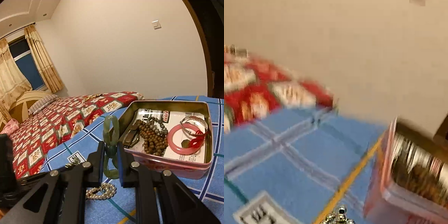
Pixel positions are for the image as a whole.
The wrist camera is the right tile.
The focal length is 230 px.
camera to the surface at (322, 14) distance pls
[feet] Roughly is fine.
4 ft
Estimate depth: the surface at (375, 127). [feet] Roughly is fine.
1 ft
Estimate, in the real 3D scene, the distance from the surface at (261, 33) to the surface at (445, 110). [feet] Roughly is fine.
4 ft
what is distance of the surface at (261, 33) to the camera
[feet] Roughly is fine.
5 ft
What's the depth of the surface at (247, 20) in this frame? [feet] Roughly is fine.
5 ft
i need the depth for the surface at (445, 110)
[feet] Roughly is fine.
4 ft
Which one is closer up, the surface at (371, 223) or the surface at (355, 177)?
The surface at (371, 223)
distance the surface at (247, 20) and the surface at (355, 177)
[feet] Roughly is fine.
5 ft
